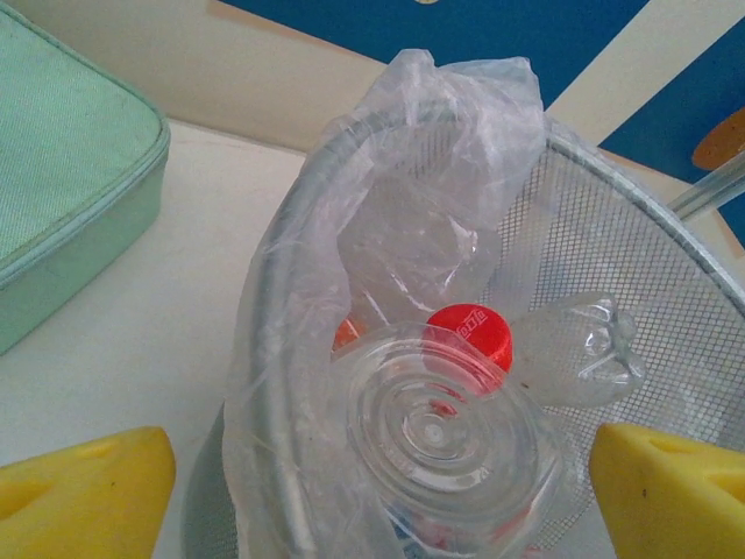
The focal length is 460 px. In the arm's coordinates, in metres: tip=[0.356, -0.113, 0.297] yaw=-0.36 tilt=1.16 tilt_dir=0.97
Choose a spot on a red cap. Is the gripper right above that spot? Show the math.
Red cap: pixel (468, 332)
Where the gripper would land: below the image
Offset right in the image: about 0.044 m
Offset up in the image: about 0.050 m
Image right, in the arm's axes = (cos(yaw), sin(yaw)) = (cos(-0.36), sin(-0.36)) = (0.936, -0.352)
Image up, in the arm's axes = (-sin(yaw), cos(yaw)) = (0.352, 0.936)
Move = offset right * image right + offset up * image up = 0.044 * (0.936, -0.352) + 0.050 * (0.352, 0.936) = (0.059, 0.031) m
New position = tip + move = (0.356, -0.113) + (0.059, 0.031) = (0.415, -0.082) m
Distance to move = sqrt(0.059^2 + 0.031^2) = 0.067 m
Lined up (within 0.02 m)? 0.067 >= 0.02, so no
